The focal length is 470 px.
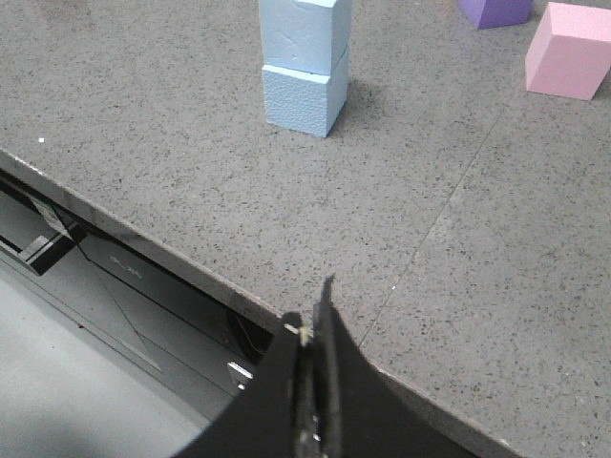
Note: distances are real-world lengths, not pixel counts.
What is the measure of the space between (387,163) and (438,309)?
142 mm

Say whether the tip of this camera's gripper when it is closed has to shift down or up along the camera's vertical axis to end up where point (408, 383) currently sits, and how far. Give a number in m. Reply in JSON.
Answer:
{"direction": "down", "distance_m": 0.070}

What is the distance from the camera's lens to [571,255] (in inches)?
13.74

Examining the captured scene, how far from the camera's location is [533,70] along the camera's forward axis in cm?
46.4

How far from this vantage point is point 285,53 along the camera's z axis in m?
0.39

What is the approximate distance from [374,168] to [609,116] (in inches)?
9.24

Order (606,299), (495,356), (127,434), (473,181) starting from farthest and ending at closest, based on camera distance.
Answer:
1. (127,434)
2. (473,181)
3. (606,299)
4. (495,356)

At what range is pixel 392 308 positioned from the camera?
0.32m

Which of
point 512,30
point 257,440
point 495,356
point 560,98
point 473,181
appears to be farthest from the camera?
point 512,30

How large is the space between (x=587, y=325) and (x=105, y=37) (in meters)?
0.54

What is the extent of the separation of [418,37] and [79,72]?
1.211 feet

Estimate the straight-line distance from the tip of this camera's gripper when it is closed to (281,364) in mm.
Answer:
31

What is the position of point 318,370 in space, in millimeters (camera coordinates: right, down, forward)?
(3, 31, 97)

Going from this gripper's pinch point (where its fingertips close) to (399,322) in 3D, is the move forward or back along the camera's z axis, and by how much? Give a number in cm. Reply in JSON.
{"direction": "forward", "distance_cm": 20.0}

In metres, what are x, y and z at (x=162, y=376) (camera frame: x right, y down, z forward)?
(-0.302, 0.342, 1.021)

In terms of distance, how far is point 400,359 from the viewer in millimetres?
301

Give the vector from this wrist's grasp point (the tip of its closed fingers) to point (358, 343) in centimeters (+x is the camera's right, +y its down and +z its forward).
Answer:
(3.4, 5.0, 19.2)

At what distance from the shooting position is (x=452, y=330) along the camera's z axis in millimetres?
313

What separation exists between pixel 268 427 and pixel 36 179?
0.43m

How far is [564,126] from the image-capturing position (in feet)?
1.44

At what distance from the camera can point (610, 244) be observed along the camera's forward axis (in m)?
0.35

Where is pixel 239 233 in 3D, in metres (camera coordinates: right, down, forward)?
(-0.049, 0.012, 0.364)

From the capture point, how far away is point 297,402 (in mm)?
75

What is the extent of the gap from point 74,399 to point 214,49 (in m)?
0.96

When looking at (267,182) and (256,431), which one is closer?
(256,431)

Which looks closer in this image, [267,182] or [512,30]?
[267,182]

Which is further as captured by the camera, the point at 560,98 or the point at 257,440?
the point at 560,98
